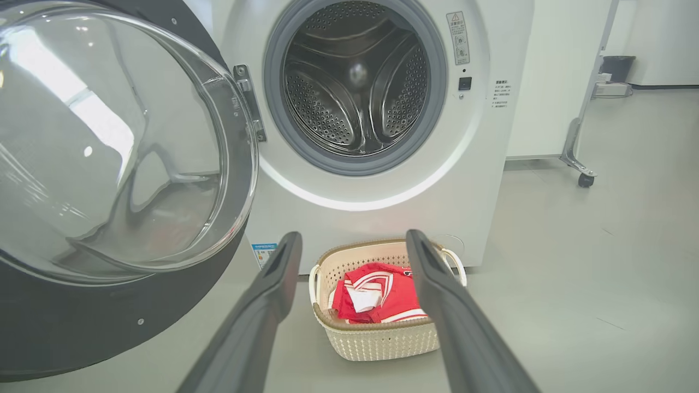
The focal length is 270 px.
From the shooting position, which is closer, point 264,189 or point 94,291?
point 94,291

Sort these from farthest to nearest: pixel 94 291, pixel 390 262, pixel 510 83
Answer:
pixel 390 262, pixel 510 83, pixel 94 291

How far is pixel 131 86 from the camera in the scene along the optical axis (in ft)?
0.87

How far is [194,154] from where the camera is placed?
0.35m

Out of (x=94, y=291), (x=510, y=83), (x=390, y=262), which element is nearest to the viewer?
(x=94, y=291)

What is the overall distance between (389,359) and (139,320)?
42.5 centimetres

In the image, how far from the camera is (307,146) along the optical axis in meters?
0.56

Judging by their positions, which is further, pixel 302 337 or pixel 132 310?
pixel 302 337

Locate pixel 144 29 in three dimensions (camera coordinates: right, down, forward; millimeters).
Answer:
(-211, -183, 263)

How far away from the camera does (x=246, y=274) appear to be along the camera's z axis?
0.68 meters

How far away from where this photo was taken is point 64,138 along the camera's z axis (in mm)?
214

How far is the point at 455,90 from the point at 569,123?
865mm

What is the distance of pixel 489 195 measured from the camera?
0.59 metres

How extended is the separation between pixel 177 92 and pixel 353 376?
1.740 ft

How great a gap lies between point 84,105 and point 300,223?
0.46m

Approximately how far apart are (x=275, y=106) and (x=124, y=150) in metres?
0.31

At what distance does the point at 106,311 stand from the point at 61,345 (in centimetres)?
4.5

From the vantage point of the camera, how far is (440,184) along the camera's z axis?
58.0 centimetres

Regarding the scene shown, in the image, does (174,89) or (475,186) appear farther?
(475,186)

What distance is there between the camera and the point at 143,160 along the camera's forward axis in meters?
0.29

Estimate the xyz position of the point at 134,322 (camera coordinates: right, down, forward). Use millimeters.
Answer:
(-249, 134, 298)

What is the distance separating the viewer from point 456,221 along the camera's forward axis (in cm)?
63.3

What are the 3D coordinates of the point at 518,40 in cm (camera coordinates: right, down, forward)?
(28.1, -27.9, 43.4)
